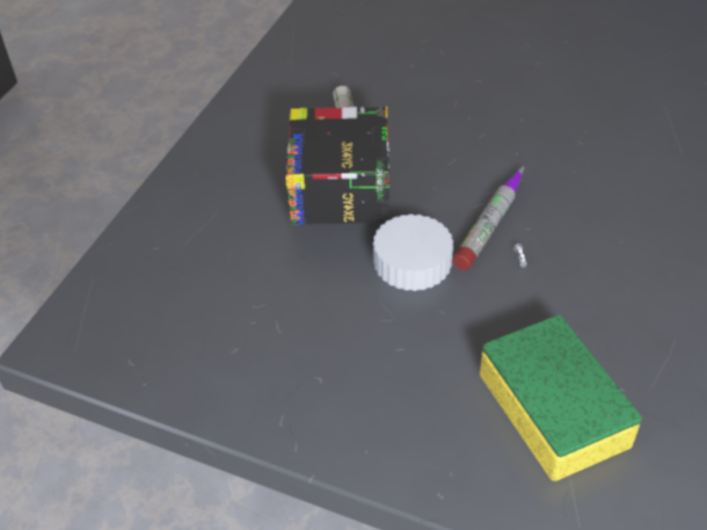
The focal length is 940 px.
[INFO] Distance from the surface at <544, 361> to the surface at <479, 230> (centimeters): 13.3
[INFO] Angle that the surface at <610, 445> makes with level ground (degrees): 90
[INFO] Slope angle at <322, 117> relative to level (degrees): 0
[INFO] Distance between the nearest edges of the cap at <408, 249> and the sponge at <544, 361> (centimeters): 7.9
